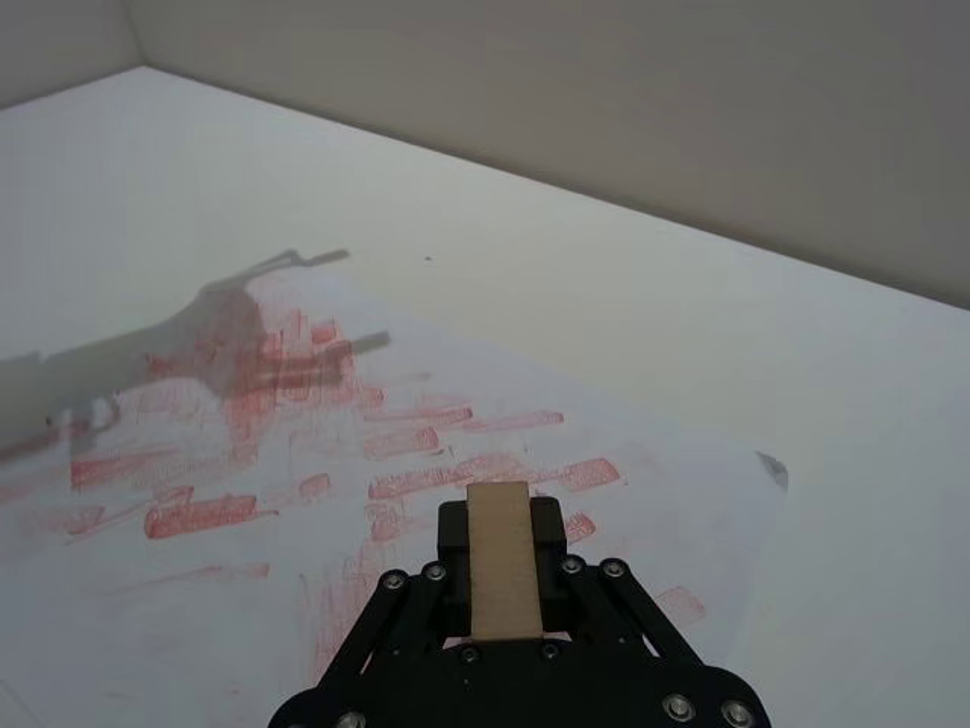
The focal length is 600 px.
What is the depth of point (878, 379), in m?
0.252
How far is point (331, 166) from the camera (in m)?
0.429
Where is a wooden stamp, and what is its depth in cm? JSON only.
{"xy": [500, 571], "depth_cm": 14.6}
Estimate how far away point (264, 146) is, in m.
0.457
